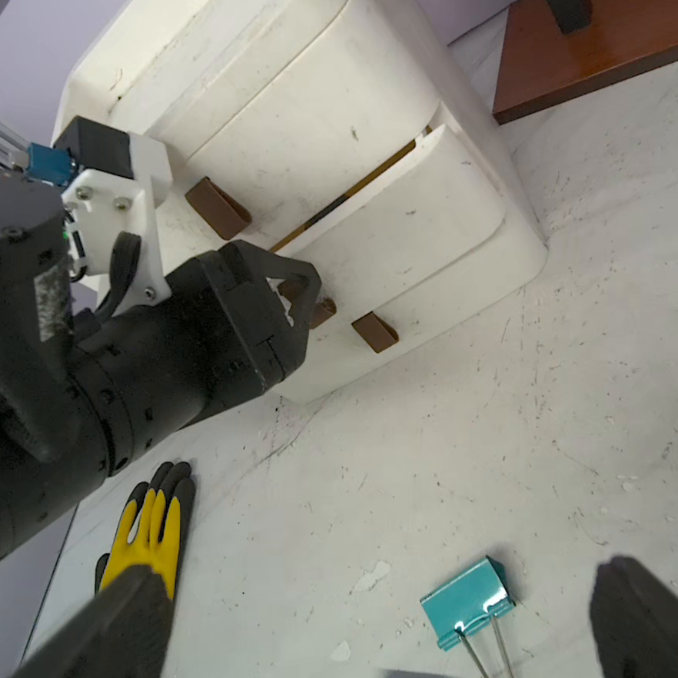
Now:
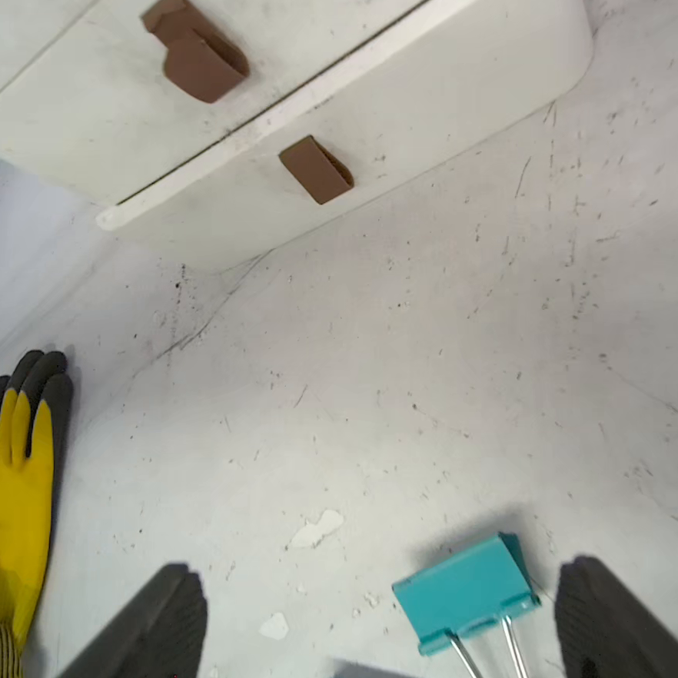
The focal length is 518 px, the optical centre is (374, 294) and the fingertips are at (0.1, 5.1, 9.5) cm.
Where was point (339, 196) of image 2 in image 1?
[389, 347]
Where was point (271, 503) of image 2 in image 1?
[340, 561]
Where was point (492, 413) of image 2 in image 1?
[487, 484]
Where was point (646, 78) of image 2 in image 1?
[576, 267]
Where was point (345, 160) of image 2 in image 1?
[393, 324]
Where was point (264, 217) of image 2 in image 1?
[340, 362]
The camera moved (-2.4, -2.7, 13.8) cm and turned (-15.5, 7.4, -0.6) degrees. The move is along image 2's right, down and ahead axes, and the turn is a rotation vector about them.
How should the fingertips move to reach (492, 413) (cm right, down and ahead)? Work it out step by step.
Same point in image 1: (487, 484)
Lens distortion: small
With the camera's turn undone = (487, 484) rotated by (15.5, -7.4, 0.6) degrees = (413, 335)
Shift in x = 413 − 492 = -79 px
Pixels from centre = 413 − 374 = 39 px
Depth = (focal length × move right − pixels from centre × move ahead) / shift = (518 × (-2.4) − 39 × 13.8) / (-79) = (-1243.2 − 538.2) / (-79) = -1781.4 / (-79) = 22.5 cm
Right of the camera ≈ 5.1 cm
Down from the camera ≈ 4.8 cm
From the fingertips = (right, down, depth) − fingertips = (5.1, 4.8, 22.5) − (0.1, 5.1, 9.5) = (5.0, -0.3, 13.0) cm
Would the fingertips close on that exact spot? no
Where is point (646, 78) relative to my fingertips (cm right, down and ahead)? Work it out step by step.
Same point in image 1: (576, 267)
Lens distortion: small
With the camera's turn undone = (576, 267) rotated by (15.5, -7.4, 0.6) degrees = (511, 127)
Shift in x = 511 − 646 = -135 px
Pixels from centre = 511 − 374 = 137 px
Depth = (focal length × move right − pixels from centre × move ahead) / shift = (518 × (-2.4) − 137 × 13.8) / (-135) = (-1243.2 − 1890.6) / (-135) = -3133.8 / (-135) = 23.2 cm
Right of the camera ≈ 12.2 cm
Down from the camera ≈ -9.0 cm
From the fingertips = (right, down, depth) − fingertips = (12.2, -9.0, 23.2) − (0.1, 5.1, 9.5) = (12.1, -14.1, 13.7) cm
Would the fingertips close on that exact spot? no
